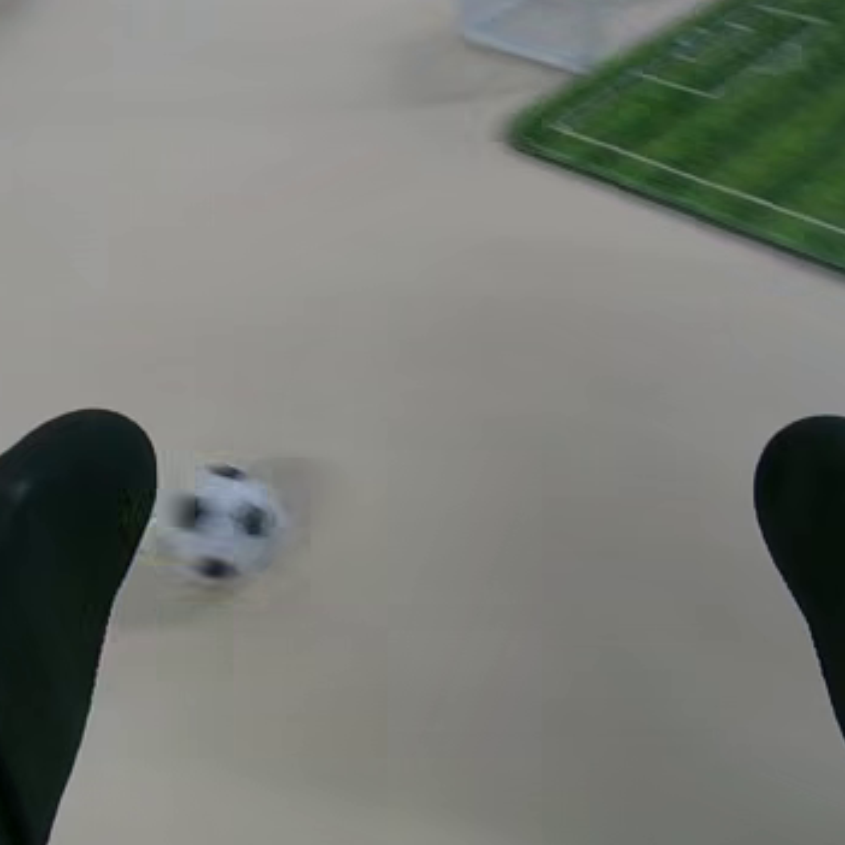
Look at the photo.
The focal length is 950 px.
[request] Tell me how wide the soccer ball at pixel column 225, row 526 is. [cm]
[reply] 2.1 centimeters
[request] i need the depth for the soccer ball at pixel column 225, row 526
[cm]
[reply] 17.6 centimeters
